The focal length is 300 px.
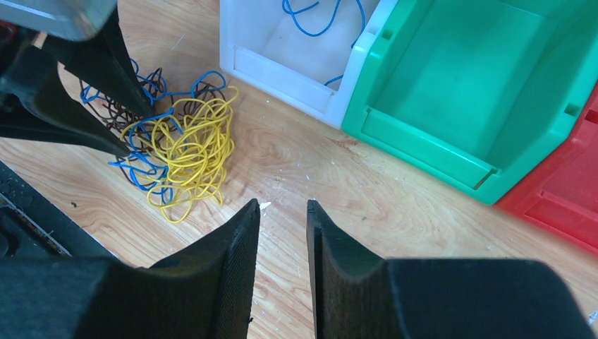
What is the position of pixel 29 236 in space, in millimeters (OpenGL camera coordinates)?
(-275, -71, -309)

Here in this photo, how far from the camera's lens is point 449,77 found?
0.26 metres

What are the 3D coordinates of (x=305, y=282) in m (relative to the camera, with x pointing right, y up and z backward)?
(0.008, -0.095, -0.251)

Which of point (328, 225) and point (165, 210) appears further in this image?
point (165, 210)

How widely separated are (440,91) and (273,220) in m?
0.18

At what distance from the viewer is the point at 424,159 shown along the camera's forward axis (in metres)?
0.22

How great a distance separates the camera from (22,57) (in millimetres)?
121

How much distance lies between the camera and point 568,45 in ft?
0.65

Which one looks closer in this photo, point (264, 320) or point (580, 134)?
point (580, 134)

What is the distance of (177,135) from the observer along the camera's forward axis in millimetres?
295

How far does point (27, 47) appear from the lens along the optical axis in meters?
0.12

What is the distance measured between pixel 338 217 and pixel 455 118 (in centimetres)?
12.7

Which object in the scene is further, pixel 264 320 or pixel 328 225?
pixel 264 320

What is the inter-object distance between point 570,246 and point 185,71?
36.3 cm

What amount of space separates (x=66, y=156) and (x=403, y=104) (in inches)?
13.44

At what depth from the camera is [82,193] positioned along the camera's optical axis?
30.6cm

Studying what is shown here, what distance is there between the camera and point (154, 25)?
32.5 centimetres

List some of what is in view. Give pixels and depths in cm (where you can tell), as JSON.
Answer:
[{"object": "separate blue strand", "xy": [310, 34]}, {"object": "white bin", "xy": [282, 67], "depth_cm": 23.9}]
